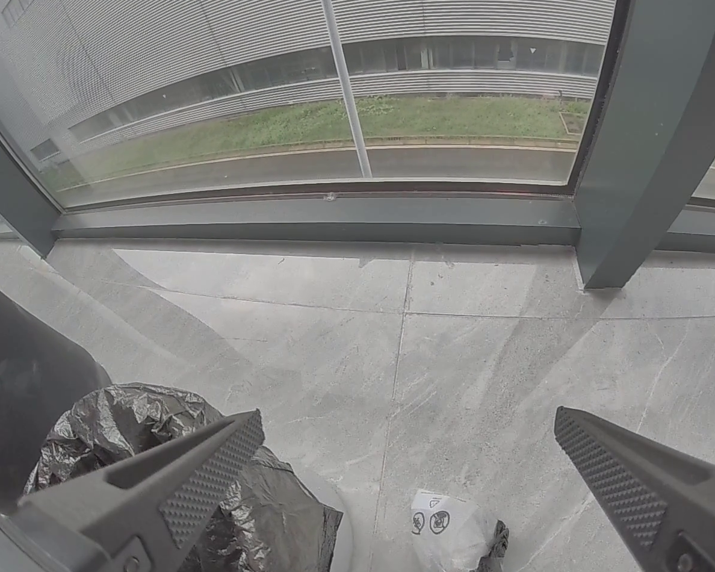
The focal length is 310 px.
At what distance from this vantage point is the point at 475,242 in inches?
16.85

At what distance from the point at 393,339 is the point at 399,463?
0.15 m

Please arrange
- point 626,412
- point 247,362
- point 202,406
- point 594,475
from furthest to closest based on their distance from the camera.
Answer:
point 247,362
point 626,412
point 202,406
point 594,475

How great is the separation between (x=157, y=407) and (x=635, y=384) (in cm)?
47.3

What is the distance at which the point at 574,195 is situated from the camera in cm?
38.2

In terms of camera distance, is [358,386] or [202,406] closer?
[202,406]

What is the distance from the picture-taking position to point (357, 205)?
0.47m

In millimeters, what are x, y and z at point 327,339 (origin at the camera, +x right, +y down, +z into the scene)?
(-42, 72, 424)

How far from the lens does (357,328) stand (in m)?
0.42

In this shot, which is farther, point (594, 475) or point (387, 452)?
point (387, 452)

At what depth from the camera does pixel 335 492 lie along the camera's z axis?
0.34 meters

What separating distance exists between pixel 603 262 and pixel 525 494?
0.963ft

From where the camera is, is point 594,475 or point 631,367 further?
point 631,367

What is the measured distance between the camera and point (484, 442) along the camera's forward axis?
0.32m

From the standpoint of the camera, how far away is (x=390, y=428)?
1.181ft

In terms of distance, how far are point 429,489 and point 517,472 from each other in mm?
102

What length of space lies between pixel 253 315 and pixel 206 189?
0.30 metres

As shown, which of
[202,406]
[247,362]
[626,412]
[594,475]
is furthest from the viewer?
[247,362]

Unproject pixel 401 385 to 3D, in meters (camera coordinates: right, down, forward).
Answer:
(0.052, 0.124, 0.378)

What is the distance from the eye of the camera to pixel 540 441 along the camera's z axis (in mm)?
303

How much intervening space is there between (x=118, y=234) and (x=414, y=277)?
2.341 feet

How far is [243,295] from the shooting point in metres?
0.50

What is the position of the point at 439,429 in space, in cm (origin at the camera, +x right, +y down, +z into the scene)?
(9.3, 17.1, 34.4)
